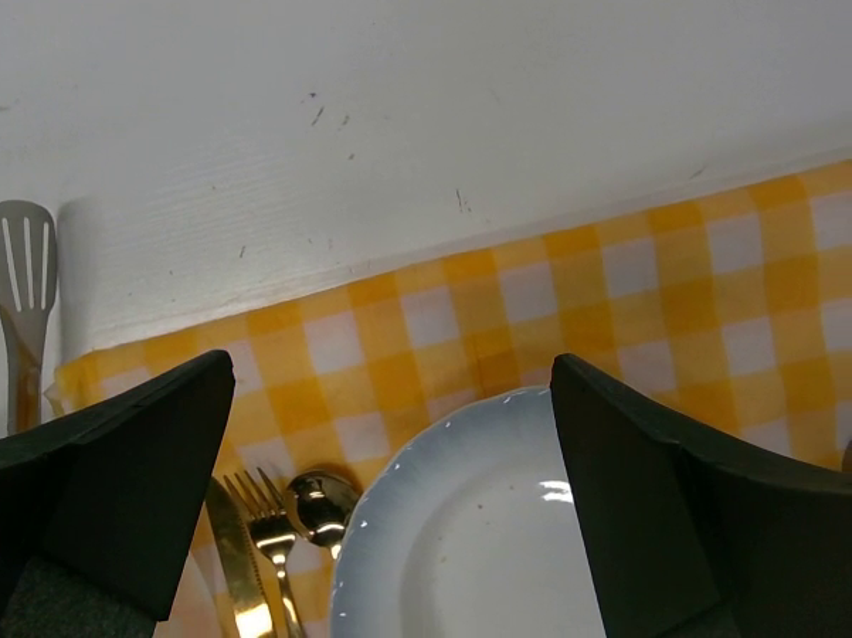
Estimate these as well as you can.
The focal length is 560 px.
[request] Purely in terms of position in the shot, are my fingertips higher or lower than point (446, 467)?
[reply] In the shot, the fingertips appear higher than point (446, 467).
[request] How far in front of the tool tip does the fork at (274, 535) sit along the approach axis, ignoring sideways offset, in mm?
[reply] 5 mm in the pointing direction.
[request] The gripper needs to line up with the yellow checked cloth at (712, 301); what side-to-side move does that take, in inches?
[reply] Roughly 6.0 in to the right.
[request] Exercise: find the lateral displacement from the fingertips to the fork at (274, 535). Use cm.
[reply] Close to 6.3 cm to the left.
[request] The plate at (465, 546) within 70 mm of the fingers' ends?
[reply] No
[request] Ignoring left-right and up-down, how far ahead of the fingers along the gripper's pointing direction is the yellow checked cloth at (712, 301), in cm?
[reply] 8.9 cm from the fingertips.
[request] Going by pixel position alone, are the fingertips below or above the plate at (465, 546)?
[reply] The fingertips appear above the plate at (465, 546) in the photo.
